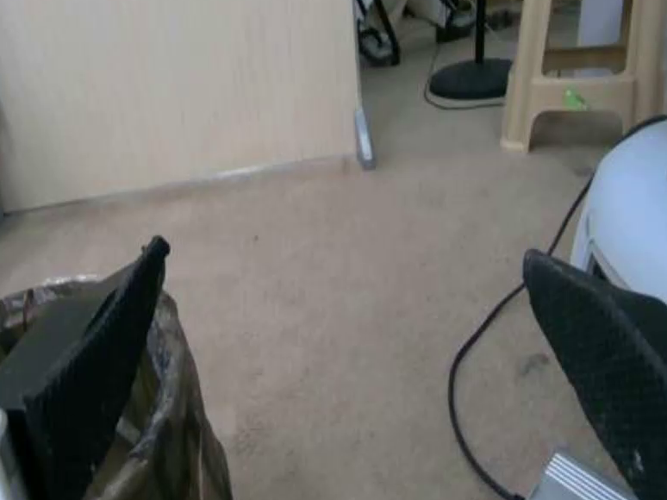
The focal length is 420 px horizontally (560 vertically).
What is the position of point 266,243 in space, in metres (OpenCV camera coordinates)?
(-0.158, -0.011, 0.989)

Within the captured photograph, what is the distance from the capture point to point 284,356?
70.0cm

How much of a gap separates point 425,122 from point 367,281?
79.1cm

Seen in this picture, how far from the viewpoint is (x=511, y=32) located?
8.119 feet

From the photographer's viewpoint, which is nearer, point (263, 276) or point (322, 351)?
point (322, 351)

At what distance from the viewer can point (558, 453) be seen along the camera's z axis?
449mm

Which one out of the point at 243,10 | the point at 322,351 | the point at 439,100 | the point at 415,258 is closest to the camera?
the point at 322,351

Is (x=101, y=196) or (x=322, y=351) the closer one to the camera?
(x=322, y=351)

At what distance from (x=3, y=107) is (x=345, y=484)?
135.9 centimetres

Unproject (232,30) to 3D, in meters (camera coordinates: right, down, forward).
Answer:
(-0.291, -0.471, 1.208)

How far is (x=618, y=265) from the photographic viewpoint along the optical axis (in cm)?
45.7

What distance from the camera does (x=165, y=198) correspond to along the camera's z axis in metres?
1.274

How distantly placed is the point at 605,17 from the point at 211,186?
130.6cm

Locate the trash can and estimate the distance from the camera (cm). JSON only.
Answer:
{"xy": [158, 442], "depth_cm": 24.2}

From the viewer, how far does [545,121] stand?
4.435ft

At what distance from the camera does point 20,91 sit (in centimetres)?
122.3

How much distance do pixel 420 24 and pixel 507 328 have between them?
214.4cm

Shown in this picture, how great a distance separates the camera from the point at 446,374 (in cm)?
62.1
